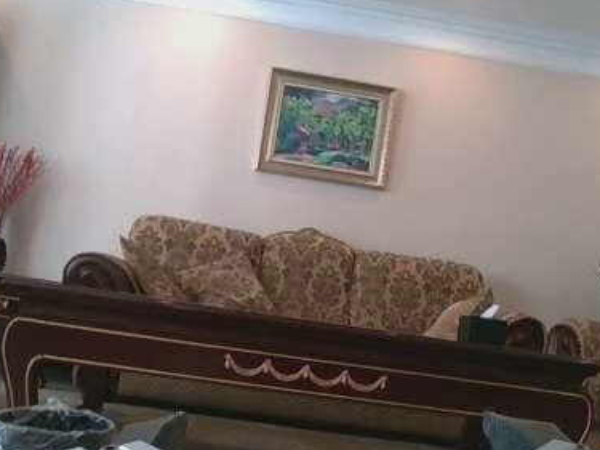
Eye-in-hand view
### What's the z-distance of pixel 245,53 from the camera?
roughly 156.8 in

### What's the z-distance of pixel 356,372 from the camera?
roughly 67.6 in

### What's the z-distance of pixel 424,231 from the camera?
roughly 153.4 in

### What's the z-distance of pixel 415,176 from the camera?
roughly 155.2 in

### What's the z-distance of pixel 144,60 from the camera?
roughly 155.1 in

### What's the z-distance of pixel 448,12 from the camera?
roughly 158.1 in

